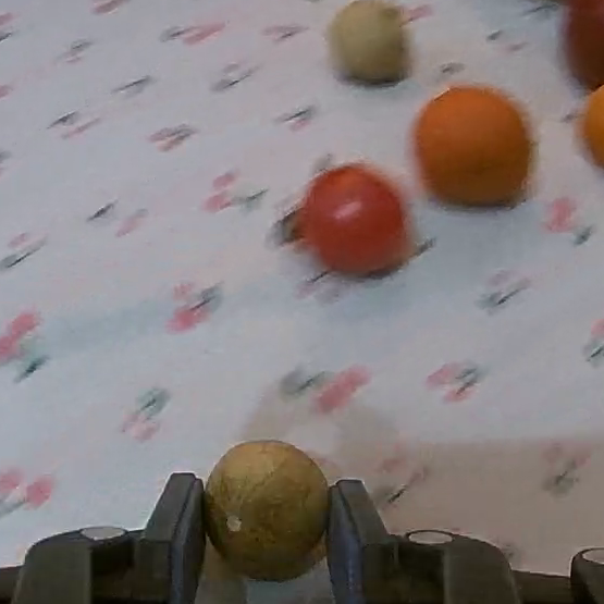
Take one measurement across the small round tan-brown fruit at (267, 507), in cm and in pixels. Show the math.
Physical span ≈ 2.5 cm
Endpoints: (267, 441), (267, 581)
Apparent span = 581 - 441 = 140 px
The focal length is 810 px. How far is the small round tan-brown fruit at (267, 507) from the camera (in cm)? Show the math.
Depth = focal length · physical span / apparent span = 810 · 2.5 / 140 = 14.5 cm
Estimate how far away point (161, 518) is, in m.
0.125
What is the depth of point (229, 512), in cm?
13.8
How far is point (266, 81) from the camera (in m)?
0.260
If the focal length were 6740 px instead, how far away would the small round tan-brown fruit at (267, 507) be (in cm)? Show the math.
Depth = focal length · physical span / apparent span = 6740 · 2.5 / 140 = 120.4 cm
